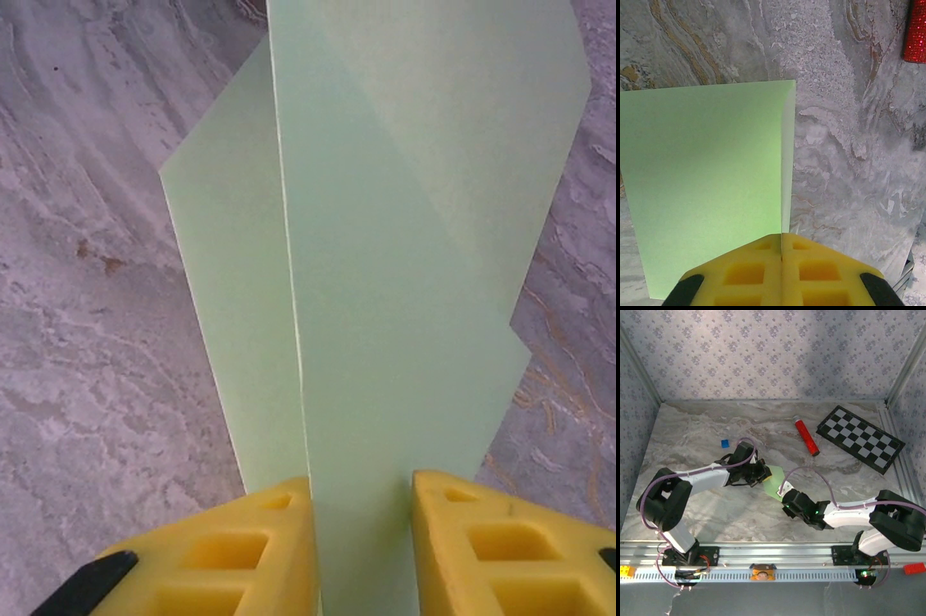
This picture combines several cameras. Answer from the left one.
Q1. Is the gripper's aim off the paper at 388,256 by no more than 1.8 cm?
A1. no

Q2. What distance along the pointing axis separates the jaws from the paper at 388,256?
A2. about 0.026 m

